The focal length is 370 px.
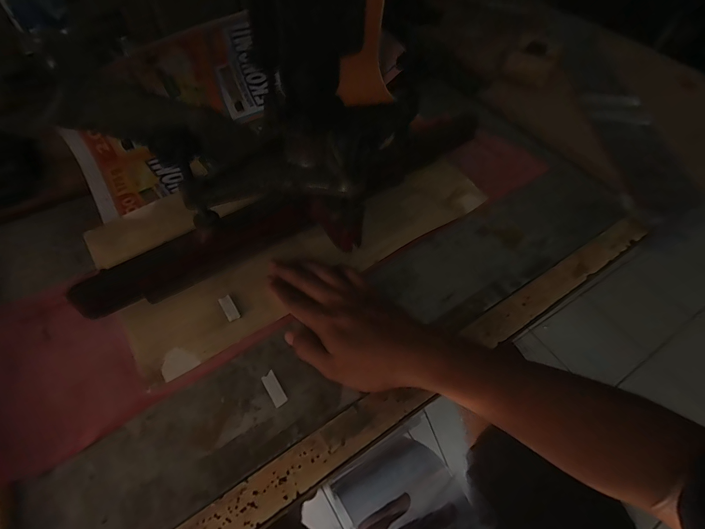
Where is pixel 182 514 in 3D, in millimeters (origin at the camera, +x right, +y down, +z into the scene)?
(-129, 190, 283)

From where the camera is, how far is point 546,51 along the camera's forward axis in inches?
26.61

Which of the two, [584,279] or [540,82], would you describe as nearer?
[584,279]

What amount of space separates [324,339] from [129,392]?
7.09 inches

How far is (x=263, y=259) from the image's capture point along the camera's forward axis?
40.9 centimetres

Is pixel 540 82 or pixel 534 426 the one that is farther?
pixel 540 82

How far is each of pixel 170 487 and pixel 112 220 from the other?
317 mm

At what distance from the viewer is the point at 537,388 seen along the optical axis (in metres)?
0.330

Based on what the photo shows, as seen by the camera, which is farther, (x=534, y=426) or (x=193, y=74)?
(x=193, y=74)

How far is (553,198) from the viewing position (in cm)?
50.3

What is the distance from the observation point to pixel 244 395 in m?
0.333

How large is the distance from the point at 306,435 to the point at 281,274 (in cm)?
15.9

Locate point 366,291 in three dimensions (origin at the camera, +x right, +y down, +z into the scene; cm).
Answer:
(1.4, 2.7, 36.3)

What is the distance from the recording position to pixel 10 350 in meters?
0.340

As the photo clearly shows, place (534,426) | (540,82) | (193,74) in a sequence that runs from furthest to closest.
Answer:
(540,82) > (193,74) > (534,426)

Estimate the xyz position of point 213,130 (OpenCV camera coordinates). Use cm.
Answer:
(-13.6, -13.1, 36.4)

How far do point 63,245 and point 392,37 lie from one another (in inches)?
24.19

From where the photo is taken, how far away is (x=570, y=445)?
0.318m

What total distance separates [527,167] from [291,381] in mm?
444

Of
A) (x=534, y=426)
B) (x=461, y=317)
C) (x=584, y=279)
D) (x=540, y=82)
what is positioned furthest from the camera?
(x=540, y=82)

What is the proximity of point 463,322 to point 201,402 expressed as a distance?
10.24 inches

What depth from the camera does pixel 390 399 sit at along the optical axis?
341 mm

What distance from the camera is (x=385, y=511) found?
0.338 metres
